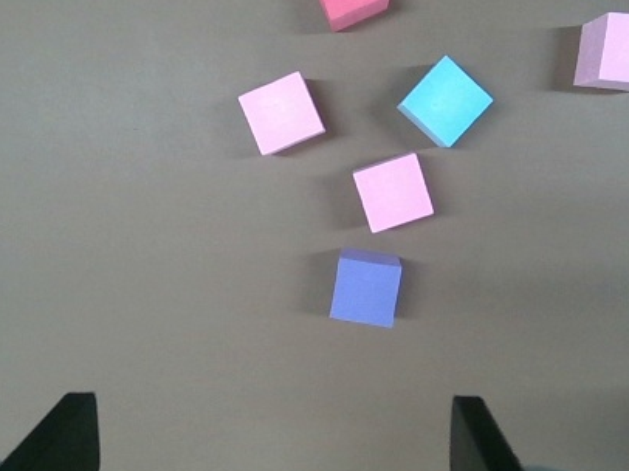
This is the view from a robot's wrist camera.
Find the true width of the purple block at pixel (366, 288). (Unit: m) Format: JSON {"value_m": 0.062}
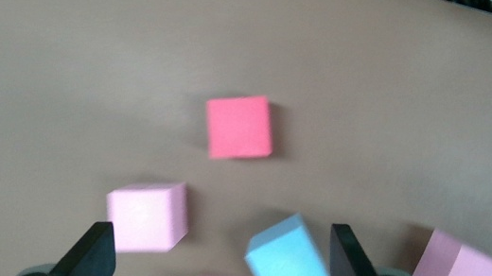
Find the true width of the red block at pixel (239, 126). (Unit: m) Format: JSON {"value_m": 0.064}
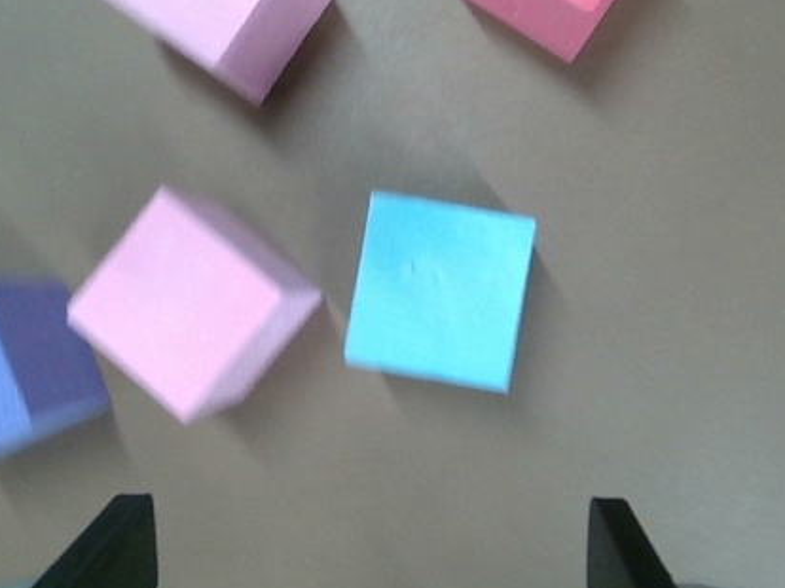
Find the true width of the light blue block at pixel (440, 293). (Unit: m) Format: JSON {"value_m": 0.060}
